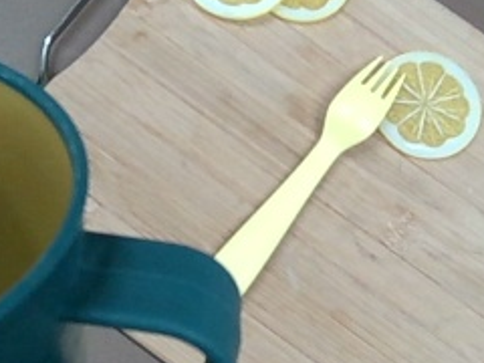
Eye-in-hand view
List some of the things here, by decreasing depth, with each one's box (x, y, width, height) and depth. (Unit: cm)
lemon slice: [379, 50, 103, 109], 40.7 cm
yellow fork: [216, 56, 185, 238], 39.5 cm

